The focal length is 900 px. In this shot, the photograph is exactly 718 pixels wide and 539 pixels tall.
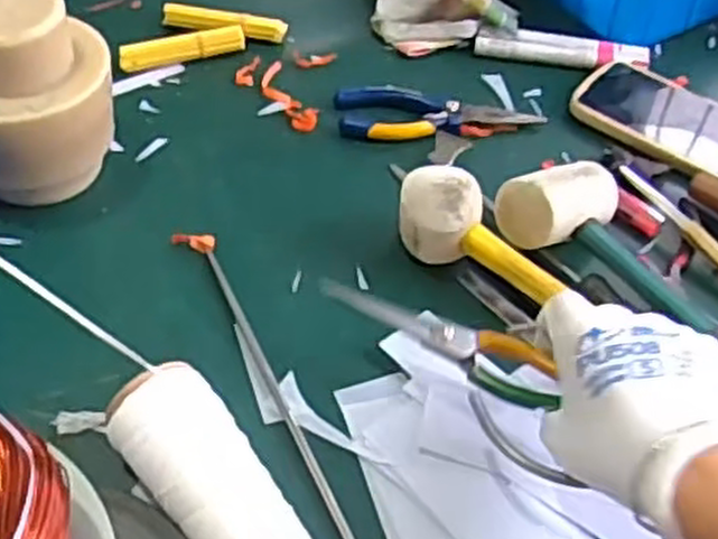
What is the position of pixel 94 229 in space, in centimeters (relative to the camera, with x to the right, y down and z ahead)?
(-17.2, -2.6, 58.7)

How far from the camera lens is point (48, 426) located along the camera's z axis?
48.7 cm

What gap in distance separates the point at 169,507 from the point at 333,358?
5.47 inches

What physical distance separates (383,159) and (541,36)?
200 millimetres

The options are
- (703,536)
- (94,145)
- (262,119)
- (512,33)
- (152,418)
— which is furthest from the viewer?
(512,33)

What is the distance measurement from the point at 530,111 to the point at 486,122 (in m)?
0.043

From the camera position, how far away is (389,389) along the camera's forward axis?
1.686 feet

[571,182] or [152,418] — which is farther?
[571,182]

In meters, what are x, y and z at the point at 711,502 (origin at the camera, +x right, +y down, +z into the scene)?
(0.142, 0.094, 0.361)

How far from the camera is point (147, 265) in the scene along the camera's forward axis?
0.571 m

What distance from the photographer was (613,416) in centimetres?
39.0

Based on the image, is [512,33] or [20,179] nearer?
[20,179]

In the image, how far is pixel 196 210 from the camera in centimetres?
60.5

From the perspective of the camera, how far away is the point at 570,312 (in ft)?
1.441

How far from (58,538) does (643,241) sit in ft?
1.483

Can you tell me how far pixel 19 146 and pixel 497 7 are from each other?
40.0cm

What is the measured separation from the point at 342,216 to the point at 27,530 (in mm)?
369

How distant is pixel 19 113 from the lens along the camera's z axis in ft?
1.747

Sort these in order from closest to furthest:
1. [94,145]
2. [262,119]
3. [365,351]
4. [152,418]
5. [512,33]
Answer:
[152,418] < [365,351] < [94,145] < [262,119] < [512,33]

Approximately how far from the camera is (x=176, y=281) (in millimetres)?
564

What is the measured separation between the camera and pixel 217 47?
2.341 ft

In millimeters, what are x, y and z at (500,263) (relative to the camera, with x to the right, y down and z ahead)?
(86, -3, 547)

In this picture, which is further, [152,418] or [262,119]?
[262,119]
